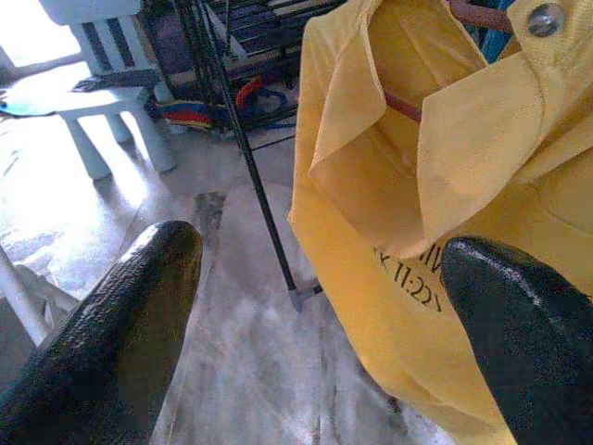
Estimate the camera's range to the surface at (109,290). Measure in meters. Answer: roughly 0.067 meters
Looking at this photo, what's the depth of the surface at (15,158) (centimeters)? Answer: roughly 151.1 centimeters
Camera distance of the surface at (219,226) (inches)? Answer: roughly 44.0 inches
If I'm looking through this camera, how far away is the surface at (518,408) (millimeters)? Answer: roughly 70 millimeters
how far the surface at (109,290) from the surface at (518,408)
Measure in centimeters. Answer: roughly 7.8 centimeters
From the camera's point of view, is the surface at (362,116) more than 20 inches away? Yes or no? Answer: no
